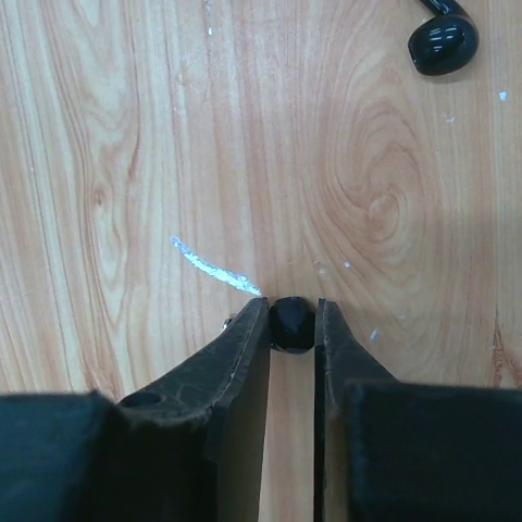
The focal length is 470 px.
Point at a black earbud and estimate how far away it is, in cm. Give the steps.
Position in the image: (446, 38)
Endpoints: (410, 38), (477, 38)
Apparent span = 477 - 410 = 67 px
Actual span ≈ 1.8 cm
Depth = focal length * actual span / apparent span = 470 * 1.8 / 67 = 12.6 cm
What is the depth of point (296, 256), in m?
0.150
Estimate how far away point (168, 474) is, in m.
0.050
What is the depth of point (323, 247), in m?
0.148
